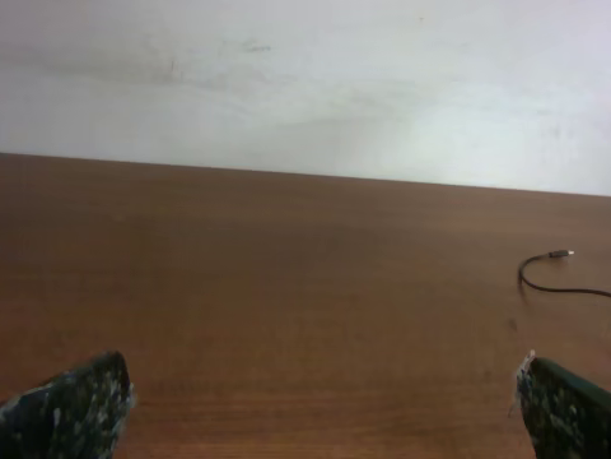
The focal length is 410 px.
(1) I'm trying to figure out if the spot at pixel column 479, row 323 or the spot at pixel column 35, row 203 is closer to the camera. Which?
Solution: The spot at pixel column 479, row 323
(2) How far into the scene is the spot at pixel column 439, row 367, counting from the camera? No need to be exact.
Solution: 316mm
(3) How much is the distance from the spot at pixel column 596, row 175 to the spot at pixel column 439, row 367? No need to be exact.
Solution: 521mm
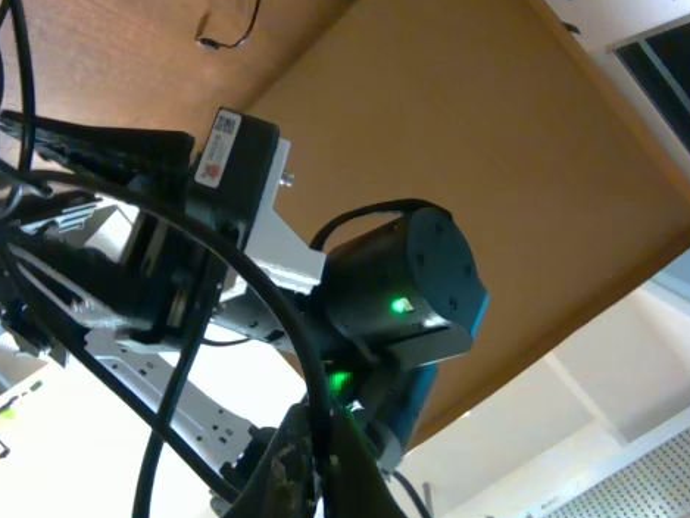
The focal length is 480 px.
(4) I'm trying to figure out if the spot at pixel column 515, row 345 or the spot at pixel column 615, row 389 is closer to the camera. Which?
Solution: The spot at pixel column 515, row 345
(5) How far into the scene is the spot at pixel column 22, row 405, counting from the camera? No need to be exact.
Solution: 2627mm
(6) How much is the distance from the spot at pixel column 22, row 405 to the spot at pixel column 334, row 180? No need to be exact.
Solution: 2638mm
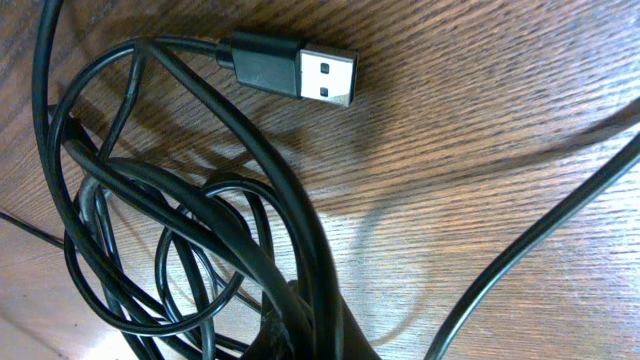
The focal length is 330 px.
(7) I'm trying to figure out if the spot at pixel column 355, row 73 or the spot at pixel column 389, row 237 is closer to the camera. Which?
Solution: The spot at pixel column 355, row 73
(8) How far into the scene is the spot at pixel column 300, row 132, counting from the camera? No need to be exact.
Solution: 95mm
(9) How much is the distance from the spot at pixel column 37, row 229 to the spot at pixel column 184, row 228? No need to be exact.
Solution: 246mm
